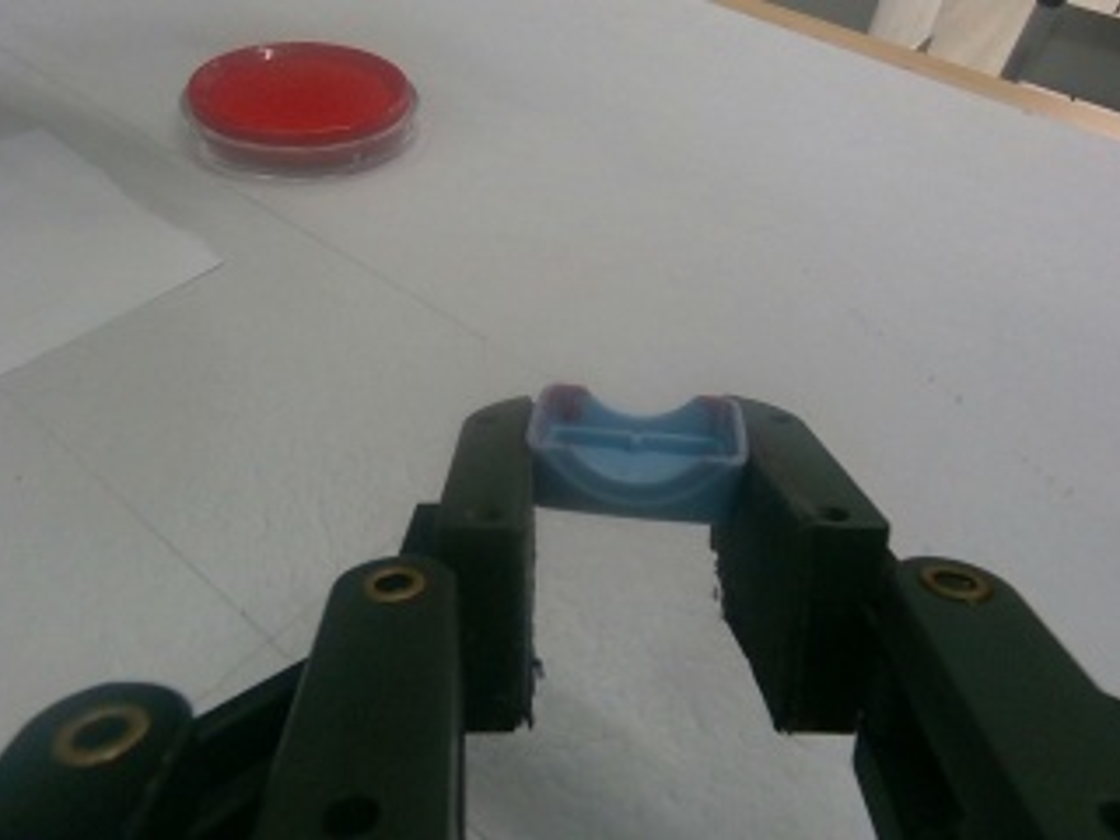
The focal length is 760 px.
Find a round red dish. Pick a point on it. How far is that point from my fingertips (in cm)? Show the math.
Where the fingertips would meet: at (618, 463), depth ≈ 11.2 cm
Round red dish: at (295, 106), depth ≈ 25.8 cm
Forward = object depth - fingertip depth = 25.8 - 11.2 = 14.6 cm
Right of the fingertips ≈ -9.8 cm
Down from the fingertips ≈ -11.3 cm
Straight-line distance = √(forward² + right² + down²) = √(14.6² + (-9.8)² + (-11.3)²) = 20.9 cm
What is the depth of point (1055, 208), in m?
0.29
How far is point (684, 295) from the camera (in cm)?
22.7
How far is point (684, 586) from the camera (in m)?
0.16
